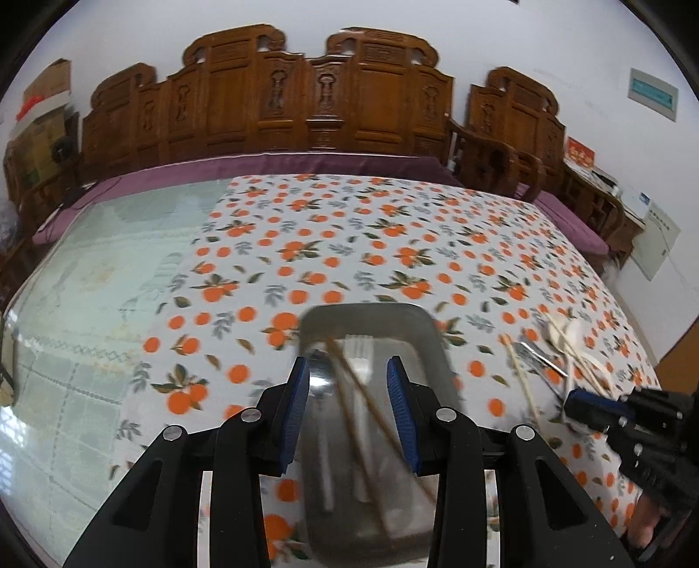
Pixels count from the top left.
How far away does the point at (478, 372) sit from the point where this was shot?
Options: 25.7 centimeters | 17.9 centimeters
25.7 centimeters
Please determine whether the point at (569, 263) is closer to the camera than the point at (495, 344).
Options: Yes | No
No
For this image, is the point at (503, 379) less than 10 centimeters away from the camera?
Options: Yes | No
No
What is the depth value of the point at (410, 415)?
Options: 8.2 centimeters | 15.9 centimeters | 31.1 centimeters
8.2 centimeters
What's the depth of the point at (321, 252) in this frame?
Options: 72.1 centimeters | 37.2 centimeters
37.2 centimeters
How far into the scene is the point at (278, 404), counting from the camera?
Options: 1.9 centimeters | 19.7 centimeters | 9.0 centimeters | 4.1 centimeters
9.0 centimeters
Estimate, in the real 3D scene, the distance from the point at (503, 379) to the point at (410, 415).
Options: 11.9 centimeters | 23.3 centimeters
23.3 centimeters
